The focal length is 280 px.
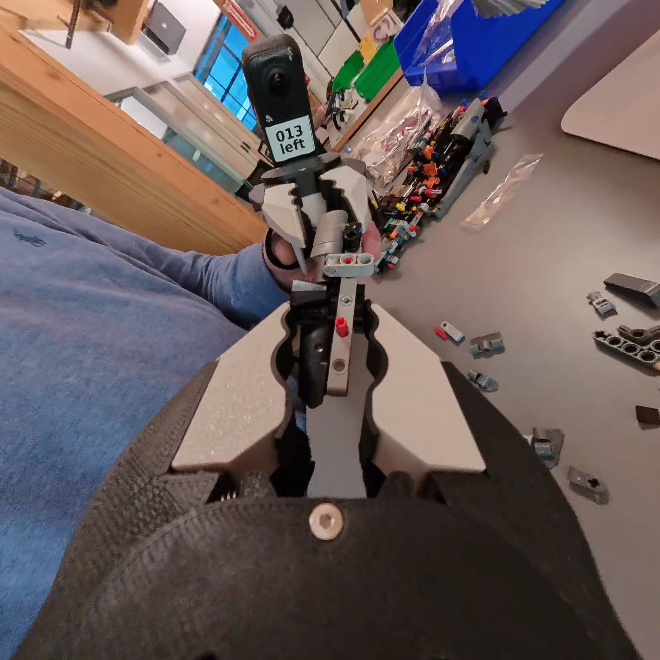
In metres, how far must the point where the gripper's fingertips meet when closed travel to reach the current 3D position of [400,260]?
0.243

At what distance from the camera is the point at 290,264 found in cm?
25.2

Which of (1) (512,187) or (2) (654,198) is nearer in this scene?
(2) (654,198)

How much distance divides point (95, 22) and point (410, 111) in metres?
5.190

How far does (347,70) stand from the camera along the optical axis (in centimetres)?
221.3

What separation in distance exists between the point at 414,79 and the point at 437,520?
2.246ft

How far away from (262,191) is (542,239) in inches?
9.36

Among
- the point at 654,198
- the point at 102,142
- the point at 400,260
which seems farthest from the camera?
the point at 102,142

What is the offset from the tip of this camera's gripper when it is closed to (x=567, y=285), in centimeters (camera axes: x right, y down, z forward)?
(17.7, -1.9, 5.4)

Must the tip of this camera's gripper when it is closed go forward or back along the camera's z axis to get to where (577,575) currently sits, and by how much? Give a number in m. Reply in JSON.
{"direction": "back", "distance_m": 0.106}

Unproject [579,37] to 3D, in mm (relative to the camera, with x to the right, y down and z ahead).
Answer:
(279, -327, 310)

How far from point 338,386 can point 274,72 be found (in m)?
0.242

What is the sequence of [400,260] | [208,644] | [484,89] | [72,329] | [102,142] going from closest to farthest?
[208,644], [72,329], [400,260], [484,89], [102,142]

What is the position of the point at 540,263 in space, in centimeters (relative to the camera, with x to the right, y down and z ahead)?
(17.3, -5.5, 22.8)

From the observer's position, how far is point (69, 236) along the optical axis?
307 mm

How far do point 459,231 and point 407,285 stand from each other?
0.264 feet

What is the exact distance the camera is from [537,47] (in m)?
0.356

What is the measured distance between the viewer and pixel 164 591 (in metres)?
0.041

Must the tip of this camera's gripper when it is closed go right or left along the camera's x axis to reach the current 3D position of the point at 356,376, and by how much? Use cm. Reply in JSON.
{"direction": "right", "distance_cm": 3.1}

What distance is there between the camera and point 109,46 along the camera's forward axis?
3.328 m

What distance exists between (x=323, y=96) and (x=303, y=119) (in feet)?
19.120

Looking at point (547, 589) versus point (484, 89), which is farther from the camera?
point (484, 89)

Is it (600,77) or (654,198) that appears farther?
(600,77)

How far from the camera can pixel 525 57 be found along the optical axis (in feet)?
1.202

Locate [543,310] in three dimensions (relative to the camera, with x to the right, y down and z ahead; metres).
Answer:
(0.162, -0.015, 0.211)

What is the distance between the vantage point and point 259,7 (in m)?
4.613

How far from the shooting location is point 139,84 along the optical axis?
3.385 meters
